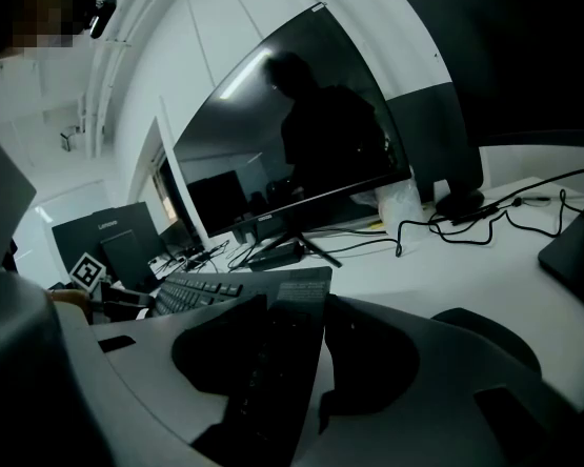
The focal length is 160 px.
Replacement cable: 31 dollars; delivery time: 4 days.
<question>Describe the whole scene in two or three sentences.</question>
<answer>A wide-angle, tilted view shows a white desk with computer monitors, a black keyboard and tangled black cables. Dark gripper fingers in the foreground are around a long, dark object. A person's silhouette is reflected in the dark screen of a monitor, and the walls behind are pale.</answer>
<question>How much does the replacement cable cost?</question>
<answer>31 dollars</answer>
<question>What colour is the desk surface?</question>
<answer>White</answer>
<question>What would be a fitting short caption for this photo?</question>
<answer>Robot gripper at a computer desk</answer>
<question>Which lies at the greater depth: the keyboard at [287, 316] or pixel [383, 122]?</question>
<answer>Pixel [383, 122] is the farther one.</answer>
